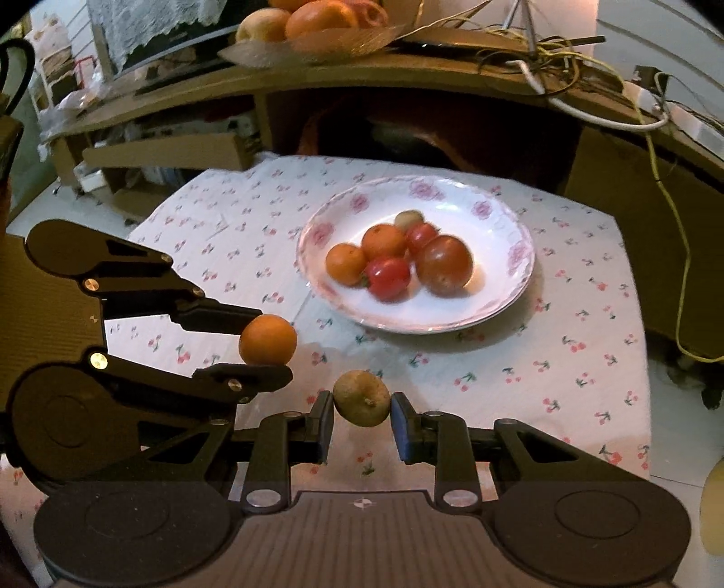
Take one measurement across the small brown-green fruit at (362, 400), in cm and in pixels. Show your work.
True size ≈ 2.5 cm
Endpoints: (362, 370), (362, 427)
Size in the image = 427 - 370 = 57 px
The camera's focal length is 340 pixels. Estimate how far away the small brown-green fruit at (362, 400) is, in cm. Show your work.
Depth = focal length · true size / size in the image = 340 · 2.5 / 57 = 14.9 cm
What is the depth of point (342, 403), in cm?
13.8
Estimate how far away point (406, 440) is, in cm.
9.9
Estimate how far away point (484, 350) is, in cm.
21.8
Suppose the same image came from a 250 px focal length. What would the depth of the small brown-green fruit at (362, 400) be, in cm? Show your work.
Depth = focal length · true size / size in the image = 250 · 2.5 / 57 = 11.0 cm
